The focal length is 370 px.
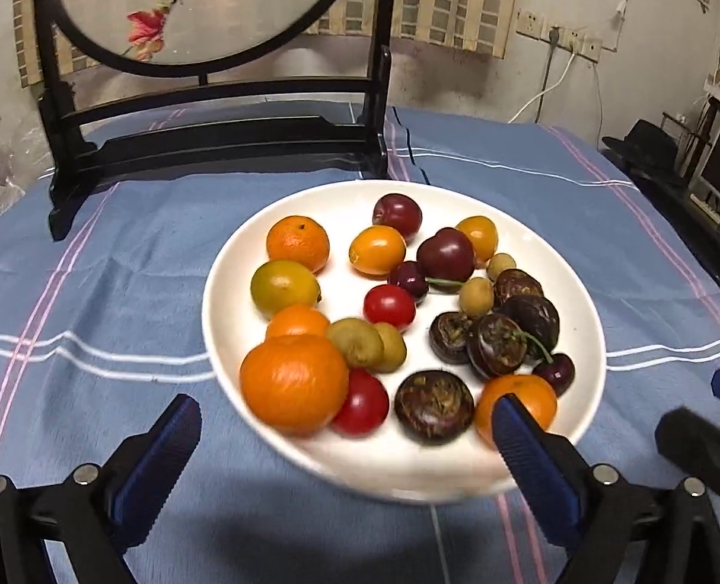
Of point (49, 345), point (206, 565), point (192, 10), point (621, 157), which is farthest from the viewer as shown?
point (621, 157)

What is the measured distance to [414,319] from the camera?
21.5cm

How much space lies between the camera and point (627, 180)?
458mm

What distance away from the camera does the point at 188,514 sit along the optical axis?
138 millimetres

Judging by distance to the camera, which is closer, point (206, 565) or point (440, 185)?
point (206, 565)

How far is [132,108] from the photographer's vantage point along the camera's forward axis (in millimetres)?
277

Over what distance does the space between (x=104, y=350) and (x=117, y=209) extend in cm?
17.5

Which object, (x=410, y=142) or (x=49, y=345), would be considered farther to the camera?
(x=410, y=142)

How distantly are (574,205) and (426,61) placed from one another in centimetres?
73.7

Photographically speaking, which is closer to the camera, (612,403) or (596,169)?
(612,403)

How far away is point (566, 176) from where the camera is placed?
44.9 cm

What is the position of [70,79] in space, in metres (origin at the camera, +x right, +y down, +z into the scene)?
(-0.886, -0.671, 0.710)

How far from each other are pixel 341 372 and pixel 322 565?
3.65 inches

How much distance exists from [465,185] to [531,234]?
13.6cm

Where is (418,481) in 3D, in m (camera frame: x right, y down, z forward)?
(0.027, 0.084, 0.144)

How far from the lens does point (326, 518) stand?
0.147m

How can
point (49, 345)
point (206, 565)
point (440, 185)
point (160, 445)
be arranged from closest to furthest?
1. point (160, 445)
2. point (206, 565)
3. point (49, 345)
4. point (440, 185)

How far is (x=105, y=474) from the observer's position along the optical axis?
0.061 meters

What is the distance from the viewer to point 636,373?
220 mm

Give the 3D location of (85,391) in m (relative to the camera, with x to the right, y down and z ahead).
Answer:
(-0.166, 0.060, 0.169)

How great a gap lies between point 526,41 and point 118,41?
1080mm

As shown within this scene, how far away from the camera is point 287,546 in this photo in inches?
5.31
